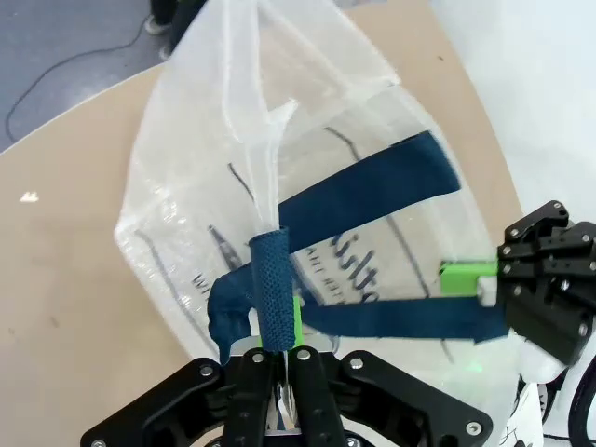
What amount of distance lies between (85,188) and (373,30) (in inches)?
20.47

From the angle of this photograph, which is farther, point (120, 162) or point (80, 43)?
point (80, 43)

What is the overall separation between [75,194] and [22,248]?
8.4 cm

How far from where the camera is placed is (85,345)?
11.68 inches

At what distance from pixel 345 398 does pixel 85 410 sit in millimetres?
337

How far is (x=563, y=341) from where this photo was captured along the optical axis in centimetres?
12.5

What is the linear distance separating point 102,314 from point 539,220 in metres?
0.393

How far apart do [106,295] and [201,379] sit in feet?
0.894

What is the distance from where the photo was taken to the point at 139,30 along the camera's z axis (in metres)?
1.169

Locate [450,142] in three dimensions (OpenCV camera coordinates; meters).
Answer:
(0.304, -0.167, 0.580)

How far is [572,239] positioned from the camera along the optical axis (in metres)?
0.151

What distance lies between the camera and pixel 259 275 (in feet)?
0.398

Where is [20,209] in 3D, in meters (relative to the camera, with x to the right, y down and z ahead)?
(-0.284, -0.023, 0.274)

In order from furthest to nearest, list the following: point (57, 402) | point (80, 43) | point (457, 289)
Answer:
point (80, 43) → point (57, 402) → point (457, 289)

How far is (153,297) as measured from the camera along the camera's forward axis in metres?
0.334

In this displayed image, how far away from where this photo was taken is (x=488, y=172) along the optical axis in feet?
2.096

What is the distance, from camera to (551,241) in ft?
0.525

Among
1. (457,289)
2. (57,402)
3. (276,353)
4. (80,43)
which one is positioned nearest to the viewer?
(276,353)

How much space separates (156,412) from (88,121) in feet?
1.121

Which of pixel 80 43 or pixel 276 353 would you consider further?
pixel 80 43

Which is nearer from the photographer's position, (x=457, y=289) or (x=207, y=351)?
(x=457, y=289)

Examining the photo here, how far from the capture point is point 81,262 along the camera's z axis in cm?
30.3

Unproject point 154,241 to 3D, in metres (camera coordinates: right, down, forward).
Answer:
(-0.138, 0.011, 0.323)
